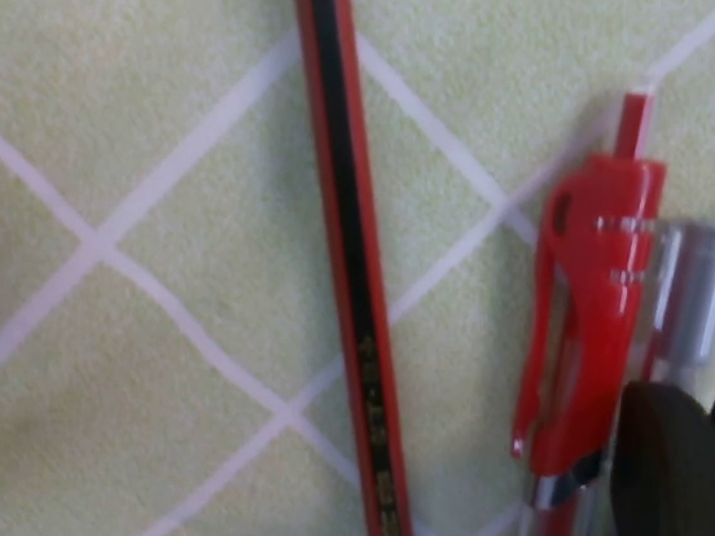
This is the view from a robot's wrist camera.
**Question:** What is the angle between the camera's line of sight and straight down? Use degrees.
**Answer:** 14

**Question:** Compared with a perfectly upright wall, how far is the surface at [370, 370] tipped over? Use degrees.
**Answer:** 88

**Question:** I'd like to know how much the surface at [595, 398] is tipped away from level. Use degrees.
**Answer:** 7

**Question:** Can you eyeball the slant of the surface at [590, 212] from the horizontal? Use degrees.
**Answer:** 29

